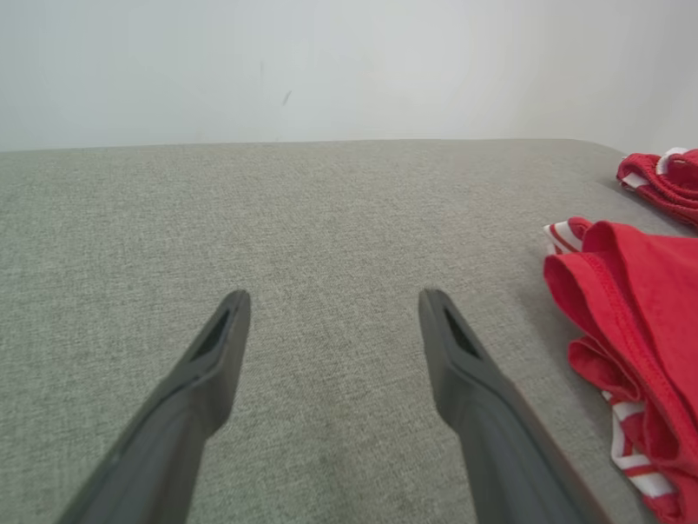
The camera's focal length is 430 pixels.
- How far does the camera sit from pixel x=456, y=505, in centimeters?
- 13.8 centimeters.
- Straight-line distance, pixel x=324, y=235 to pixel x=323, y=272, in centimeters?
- 3.8 centimeters.
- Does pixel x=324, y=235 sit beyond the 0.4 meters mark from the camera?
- No.
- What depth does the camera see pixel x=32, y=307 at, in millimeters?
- 162 millimeters.
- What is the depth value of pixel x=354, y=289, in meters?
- 0.215 meters.
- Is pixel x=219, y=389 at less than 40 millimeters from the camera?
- No.
